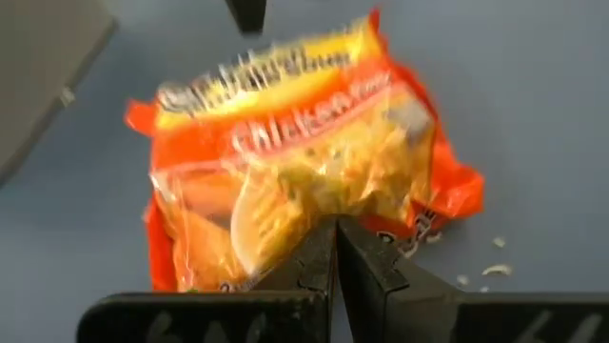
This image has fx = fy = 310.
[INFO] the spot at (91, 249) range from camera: 15.0 centimetres.
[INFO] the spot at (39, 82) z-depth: 19.3 centimetres.
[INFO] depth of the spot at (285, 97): 11.7 centimetres.
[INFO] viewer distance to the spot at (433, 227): 12.2 centimetres.
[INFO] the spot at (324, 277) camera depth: 6.3 centimetres.
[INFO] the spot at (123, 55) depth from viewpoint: 23.4 centimetres.
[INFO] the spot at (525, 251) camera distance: 12.3 centimetres.
